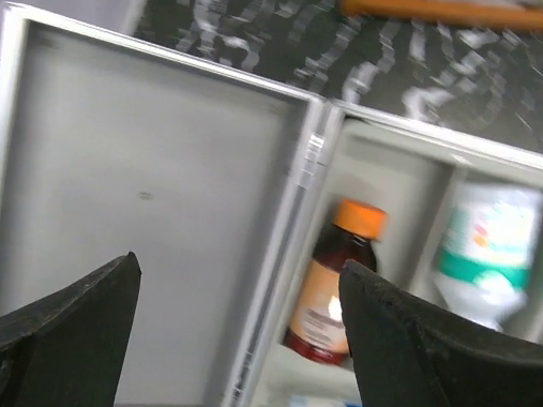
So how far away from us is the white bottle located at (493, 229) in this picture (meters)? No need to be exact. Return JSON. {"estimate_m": 0.22}
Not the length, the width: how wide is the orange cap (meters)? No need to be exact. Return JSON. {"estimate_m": 0.02}
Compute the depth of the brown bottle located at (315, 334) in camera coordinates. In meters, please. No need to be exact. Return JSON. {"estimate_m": 0.25}
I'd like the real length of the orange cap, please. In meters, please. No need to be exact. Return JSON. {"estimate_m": 0.03}
